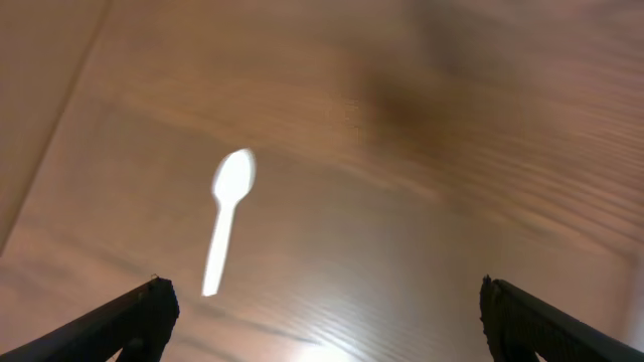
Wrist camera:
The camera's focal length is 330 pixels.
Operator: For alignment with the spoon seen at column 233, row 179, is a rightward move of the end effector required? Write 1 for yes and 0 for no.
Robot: 0
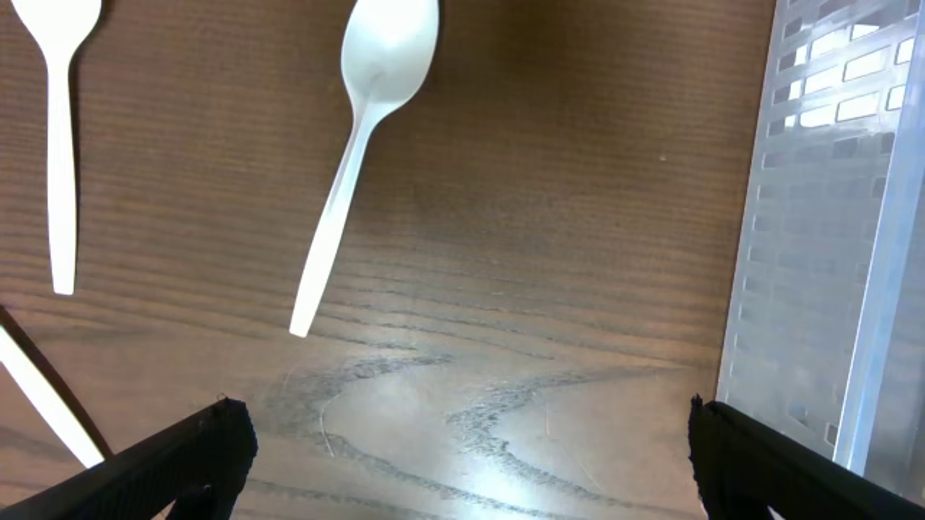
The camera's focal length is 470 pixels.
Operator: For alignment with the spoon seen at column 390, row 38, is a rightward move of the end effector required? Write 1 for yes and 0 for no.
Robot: 0
